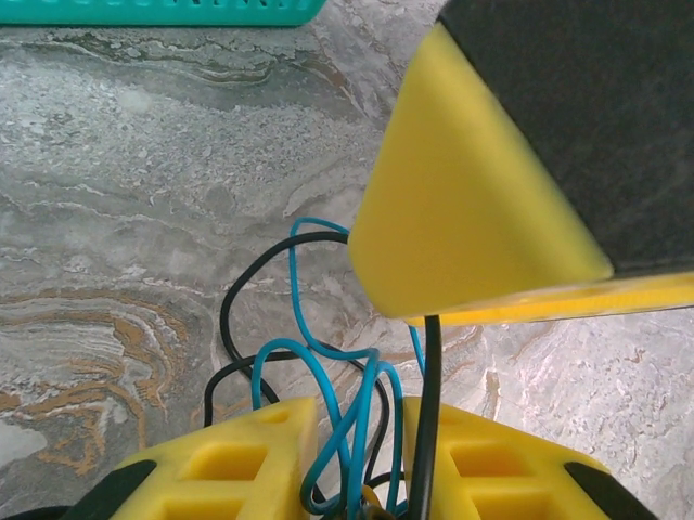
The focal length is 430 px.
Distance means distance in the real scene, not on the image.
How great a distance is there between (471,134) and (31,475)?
0.122m

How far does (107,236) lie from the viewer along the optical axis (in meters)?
0.135

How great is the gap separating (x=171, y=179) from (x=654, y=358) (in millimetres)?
224

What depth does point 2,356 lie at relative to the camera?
109 millimetres

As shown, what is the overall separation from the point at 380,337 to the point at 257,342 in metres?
0.043

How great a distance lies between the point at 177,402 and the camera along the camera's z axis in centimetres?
11.8

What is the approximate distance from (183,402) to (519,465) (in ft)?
0.301

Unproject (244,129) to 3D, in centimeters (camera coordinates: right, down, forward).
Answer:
(-4.5, -5.5, 17.7)

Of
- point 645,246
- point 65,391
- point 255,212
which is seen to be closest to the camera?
point 645,246

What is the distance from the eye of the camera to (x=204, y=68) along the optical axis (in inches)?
7.34

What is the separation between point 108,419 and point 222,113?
12.4 cm

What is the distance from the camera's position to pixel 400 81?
0.235m

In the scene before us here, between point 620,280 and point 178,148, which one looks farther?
point 178,148

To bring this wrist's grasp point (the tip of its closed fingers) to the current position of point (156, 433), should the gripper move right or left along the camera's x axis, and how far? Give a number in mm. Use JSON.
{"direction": "left", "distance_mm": 54}

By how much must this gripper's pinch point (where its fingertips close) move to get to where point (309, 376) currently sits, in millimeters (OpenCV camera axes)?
(-15, 2, 42)

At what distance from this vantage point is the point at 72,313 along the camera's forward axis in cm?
12.0

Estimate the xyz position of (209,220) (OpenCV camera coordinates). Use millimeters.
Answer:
(-50, -14, 150)

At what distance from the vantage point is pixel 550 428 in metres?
0.158

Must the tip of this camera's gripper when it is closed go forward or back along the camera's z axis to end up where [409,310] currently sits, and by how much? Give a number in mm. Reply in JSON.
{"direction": "back", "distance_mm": 30}

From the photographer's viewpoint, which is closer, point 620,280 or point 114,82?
point 620,280

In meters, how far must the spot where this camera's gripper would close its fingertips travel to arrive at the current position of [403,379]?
0.056

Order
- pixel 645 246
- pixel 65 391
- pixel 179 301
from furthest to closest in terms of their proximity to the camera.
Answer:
pixel 179 301 > pixel 65 391 > pixel 645 246

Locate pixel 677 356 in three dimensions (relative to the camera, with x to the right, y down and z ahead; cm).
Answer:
(15.7, 4.7, 20.3)

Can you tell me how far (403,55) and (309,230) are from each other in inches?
5.79

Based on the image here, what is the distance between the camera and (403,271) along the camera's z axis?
0.198ft

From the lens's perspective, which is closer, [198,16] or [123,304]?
[123,304]

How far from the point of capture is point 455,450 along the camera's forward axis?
0.067 metres
